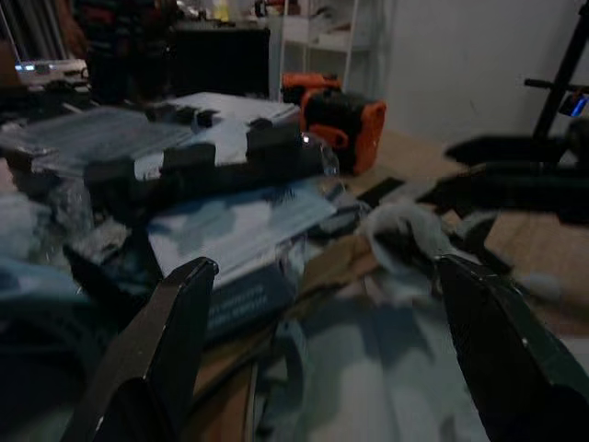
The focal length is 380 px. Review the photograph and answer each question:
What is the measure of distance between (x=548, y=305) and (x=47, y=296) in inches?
10.69

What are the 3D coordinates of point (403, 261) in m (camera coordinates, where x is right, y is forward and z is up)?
(0.053, 0.193, -0.023)

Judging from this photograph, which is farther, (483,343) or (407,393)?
(407,393)

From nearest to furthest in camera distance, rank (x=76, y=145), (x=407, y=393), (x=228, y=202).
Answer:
(x=407, y=393) → (x=228, y=202) → (x=76, y=145)

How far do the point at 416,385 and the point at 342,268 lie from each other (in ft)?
0.207

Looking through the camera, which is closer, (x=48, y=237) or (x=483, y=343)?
(x=483, y=343)

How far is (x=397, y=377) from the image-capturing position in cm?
17.6

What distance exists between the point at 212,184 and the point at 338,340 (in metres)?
0.112

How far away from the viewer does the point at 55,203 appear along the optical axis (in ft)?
0.661

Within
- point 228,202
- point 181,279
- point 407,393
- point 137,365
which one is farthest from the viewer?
point 228,202

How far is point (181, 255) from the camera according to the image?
0.612 feet

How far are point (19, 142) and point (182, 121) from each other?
0.162 meters

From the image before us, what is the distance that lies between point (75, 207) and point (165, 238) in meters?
0.053

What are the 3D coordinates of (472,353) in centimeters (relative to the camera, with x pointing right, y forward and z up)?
(3.9, 8.5, -3.1)

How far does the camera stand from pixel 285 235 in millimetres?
191

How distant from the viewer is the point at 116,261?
18.4cm

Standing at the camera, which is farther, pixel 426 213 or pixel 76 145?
pixel 76 145

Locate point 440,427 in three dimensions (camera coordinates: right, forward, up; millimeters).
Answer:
(57, 154, -87)

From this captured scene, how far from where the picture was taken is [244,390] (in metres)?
0.157

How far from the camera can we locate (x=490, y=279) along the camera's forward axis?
0.277 feet

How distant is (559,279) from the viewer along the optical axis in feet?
0.856

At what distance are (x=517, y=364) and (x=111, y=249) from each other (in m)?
0.181

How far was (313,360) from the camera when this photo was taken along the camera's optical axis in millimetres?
180
